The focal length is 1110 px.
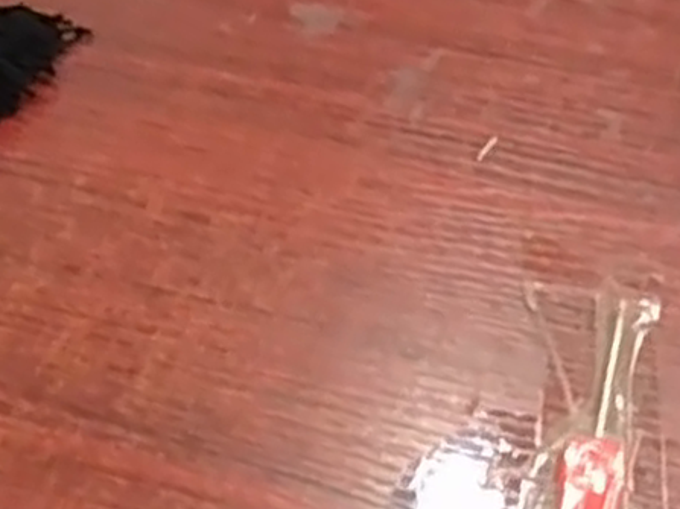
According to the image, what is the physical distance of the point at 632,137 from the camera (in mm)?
356

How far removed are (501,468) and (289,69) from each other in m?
0.169

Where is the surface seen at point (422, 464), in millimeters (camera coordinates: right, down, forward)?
(21, 52, 279)

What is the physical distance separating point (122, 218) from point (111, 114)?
4.9cm

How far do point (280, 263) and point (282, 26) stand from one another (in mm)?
116

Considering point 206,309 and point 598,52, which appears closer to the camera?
point 206,309

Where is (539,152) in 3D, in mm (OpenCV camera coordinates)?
(63, -32, 352)

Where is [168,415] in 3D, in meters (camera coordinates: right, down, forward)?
(-0.045, 0.042, 0.293)

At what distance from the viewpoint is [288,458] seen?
0.281 metres

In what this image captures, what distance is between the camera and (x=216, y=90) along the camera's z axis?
1.248ft

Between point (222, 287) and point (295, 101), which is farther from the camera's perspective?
point (295, 101)

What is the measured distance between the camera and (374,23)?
0.399 meters

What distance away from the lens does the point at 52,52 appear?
38.4cm

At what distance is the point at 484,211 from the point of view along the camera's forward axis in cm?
33.6

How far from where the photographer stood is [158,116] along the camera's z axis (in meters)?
0.371

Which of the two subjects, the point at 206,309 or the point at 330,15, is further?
the point at 330,15

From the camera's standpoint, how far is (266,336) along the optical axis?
0.307 metres

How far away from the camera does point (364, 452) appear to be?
0.281m

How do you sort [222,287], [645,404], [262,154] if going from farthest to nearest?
[262,154], [222,287], [645,404]

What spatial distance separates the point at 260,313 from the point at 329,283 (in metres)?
0.022

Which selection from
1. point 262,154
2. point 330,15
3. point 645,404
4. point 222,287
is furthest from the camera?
point 330,15

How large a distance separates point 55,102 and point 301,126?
84 millimetres

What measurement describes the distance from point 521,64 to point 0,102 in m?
0.176
